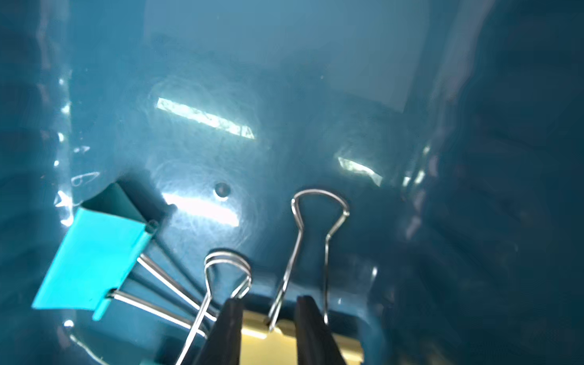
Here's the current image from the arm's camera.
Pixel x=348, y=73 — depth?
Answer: Roughly 8.5 cm
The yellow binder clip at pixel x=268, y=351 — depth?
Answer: Roughly 10.7 cm
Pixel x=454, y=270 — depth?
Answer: Roughly 8.5 cm
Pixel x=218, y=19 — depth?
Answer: Roughly 8.1 cm
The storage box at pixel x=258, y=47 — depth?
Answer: Roughly 8.3 cm
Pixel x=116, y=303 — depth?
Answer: Roughly 11.8 cm
